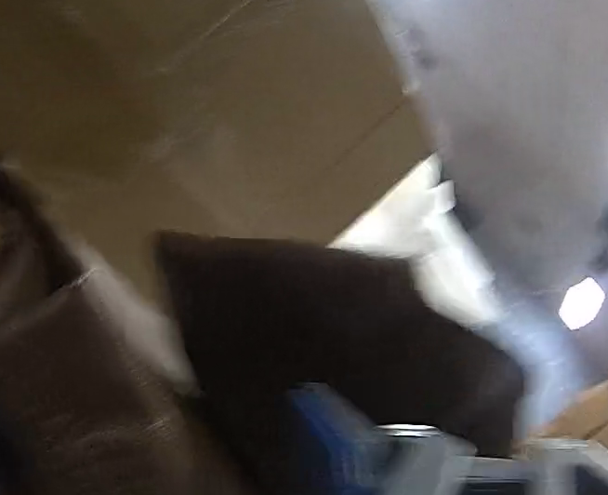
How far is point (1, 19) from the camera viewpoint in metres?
0.301

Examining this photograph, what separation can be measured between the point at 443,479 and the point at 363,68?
0.397 m

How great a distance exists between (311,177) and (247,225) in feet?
0.191

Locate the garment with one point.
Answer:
(341,325)

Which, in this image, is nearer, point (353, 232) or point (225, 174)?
point (225, 174)

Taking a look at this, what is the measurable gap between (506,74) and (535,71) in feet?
1.644

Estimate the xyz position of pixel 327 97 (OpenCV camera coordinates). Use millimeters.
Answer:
(17, -99, 456)

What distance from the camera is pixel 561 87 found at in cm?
410.4

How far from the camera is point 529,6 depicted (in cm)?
371.8

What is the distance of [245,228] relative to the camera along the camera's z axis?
50.0cm

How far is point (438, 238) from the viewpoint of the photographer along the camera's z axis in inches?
25.44

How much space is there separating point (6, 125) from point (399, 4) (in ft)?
17.985

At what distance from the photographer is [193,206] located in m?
0.458

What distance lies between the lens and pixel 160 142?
1.336 ft

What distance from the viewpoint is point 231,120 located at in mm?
425

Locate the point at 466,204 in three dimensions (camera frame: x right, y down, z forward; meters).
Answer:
(1.393, -0.356, 5.825)
